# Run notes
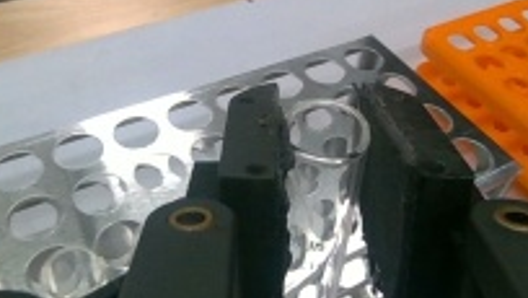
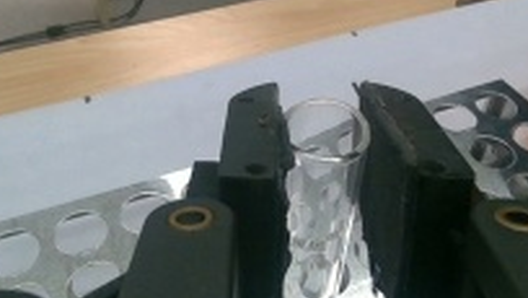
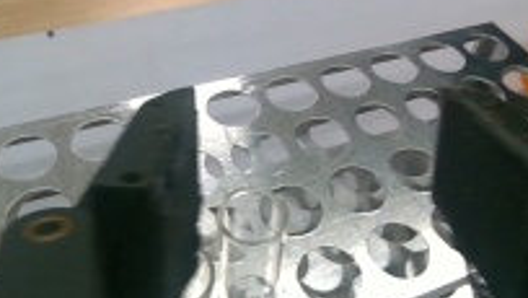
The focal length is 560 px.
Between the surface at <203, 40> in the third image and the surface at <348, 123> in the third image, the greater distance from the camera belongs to the surface at <203, 40> in the third image.
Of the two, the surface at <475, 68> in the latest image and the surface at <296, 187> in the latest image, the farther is the surface at <475, 68> in the latest image.
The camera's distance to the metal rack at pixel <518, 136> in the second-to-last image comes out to 247 mm.
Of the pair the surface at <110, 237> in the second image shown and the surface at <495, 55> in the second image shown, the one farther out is the surface at <495, 55> in the second image shown.
